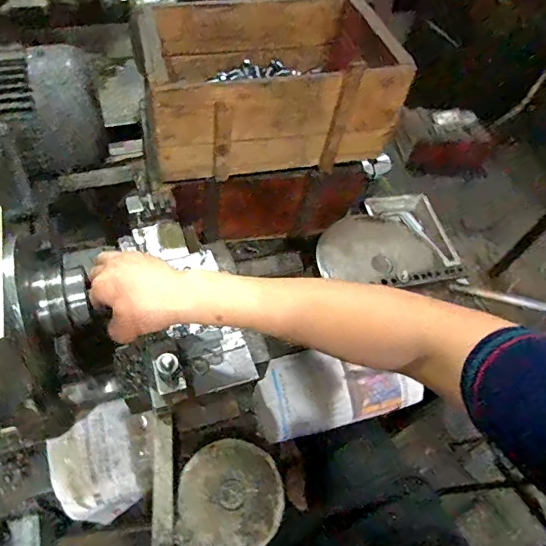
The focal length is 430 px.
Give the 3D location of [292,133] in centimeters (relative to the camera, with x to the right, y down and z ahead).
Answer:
(2.7, -20.1, 62.9)

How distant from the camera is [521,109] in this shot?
189.9 cm

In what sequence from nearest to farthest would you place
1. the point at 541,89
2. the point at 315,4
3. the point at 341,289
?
the point at 341,289
the point at 315,4
the point at 541,89

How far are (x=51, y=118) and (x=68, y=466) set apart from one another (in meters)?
0.49

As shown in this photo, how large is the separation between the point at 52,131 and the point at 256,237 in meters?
0.39

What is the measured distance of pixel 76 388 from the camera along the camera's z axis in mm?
485

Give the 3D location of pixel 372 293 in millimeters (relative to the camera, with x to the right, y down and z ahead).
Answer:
(80, 17, 369)

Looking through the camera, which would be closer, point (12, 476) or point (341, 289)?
point (341, 289)

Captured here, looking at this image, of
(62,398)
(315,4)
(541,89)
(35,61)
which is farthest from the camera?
(541,89)

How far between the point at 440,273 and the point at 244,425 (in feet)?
1.20

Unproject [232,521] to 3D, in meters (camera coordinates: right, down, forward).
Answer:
(-0.039, 0.230, 0.402)

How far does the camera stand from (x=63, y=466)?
0.54 m

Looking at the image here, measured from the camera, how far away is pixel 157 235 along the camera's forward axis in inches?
23.04

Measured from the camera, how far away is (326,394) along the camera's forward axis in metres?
0.65

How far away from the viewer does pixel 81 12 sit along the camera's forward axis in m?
1.02

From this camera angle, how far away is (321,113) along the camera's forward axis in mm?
613

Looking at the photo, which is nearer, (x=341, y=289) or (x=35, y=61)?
(x=341, y=289)

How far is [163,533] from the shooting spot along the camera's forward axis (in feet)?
1.27

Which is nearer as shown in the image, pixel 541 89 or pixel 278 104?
pixel 278 104

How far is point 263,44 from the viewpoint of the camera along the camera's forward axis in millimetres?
750

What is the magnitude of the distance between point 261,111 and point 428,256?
12.68 inches

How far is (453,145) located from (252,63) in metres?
1.53

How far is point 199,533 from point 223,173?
1.512 feet
